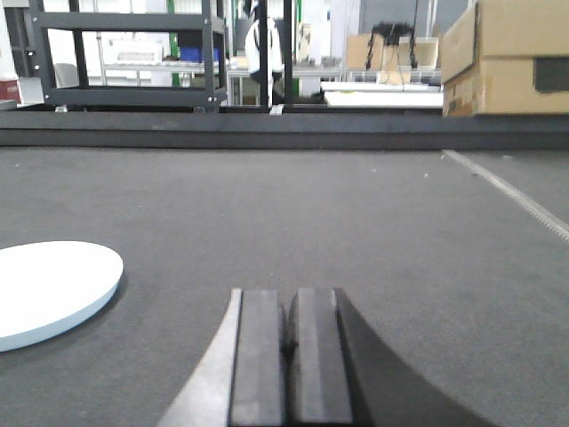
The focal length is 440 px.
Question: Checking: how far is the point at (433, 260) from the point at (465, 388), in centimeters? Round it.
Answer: 21 cm

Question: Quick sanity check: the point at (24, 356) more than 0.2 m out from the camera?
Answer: yes

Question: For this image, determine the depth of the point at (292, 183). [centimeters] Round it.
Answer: The point at (292, 183) sits about 82 cm away.

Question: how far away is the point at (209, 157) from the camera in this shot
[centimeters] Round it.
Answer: I'd say 102 cm.

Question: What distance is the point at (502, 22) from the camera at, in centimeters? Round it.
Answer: Close to 101 cm.

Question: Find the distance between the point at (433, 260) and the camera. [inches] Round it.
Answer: 20 in or so.

